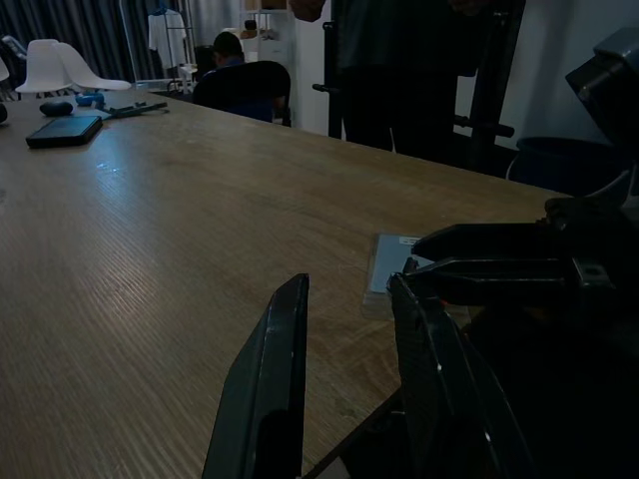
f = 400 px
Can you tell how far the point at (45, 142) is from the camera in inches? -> 24.4
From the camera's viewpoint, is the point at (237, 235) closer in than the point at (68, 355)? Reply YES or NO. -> NO.
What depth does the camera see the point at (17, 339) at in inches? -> 9.0
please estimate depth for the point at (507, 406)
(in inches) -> 2.6
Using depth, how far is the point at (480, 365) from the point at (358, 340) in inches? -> 6.5
